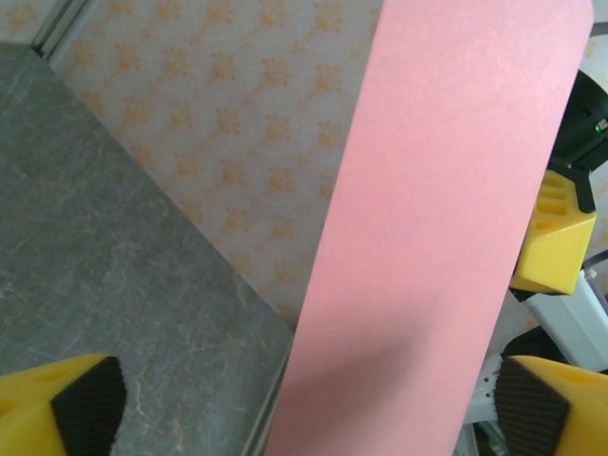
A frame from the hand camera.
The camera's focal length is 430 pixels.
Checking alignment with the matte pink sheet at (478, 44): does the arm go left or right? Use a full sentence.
Aligning the TCP with the matte pink sheet at (478, 44) requires a shift to the right.

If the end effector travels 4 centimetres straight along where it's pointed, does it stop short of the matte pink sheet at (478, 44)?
no

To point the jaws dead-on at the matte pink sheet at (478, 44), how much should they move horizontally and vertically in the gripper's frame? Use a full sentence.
The alignment correction needed for the matte pink sheet at (478, 44) in the gripper's own frame is 3.6 centimetres right and 6.6 centimetres up.

